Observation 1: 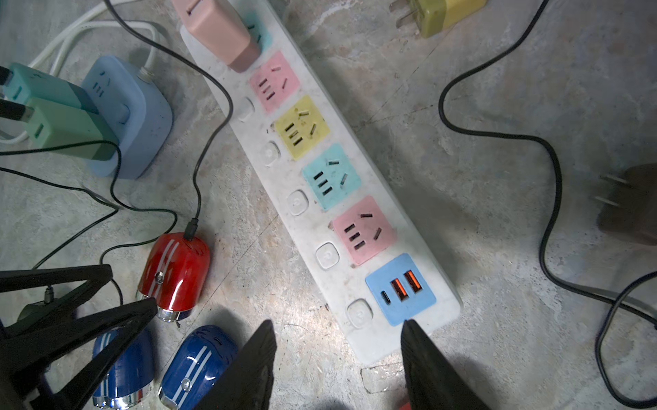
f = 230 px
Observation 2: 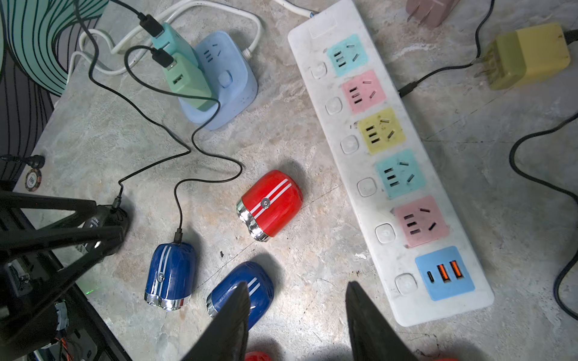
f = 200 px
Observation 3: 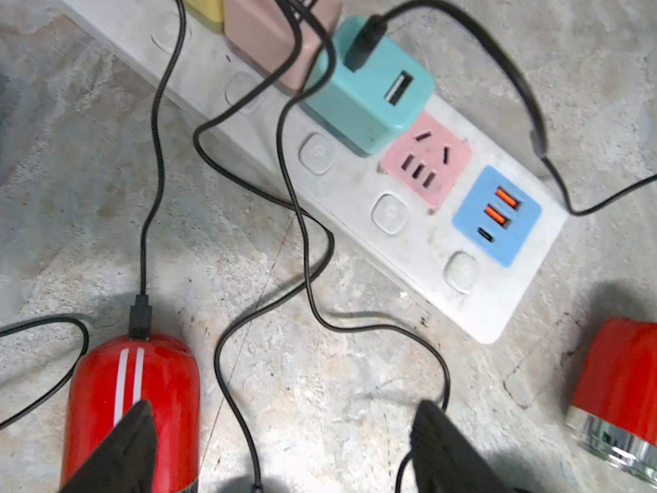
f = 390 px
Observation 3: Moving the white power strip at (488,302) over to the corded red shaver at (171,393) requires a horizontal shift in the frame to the left.
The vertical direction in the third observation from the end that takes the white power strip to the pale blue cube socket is up.
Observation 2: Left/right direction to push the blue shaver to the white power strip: right.
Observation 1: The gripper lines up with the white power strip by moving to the left.
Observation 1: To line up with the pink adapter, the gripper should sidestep left.
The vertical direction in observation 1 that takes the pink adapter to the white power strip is down.
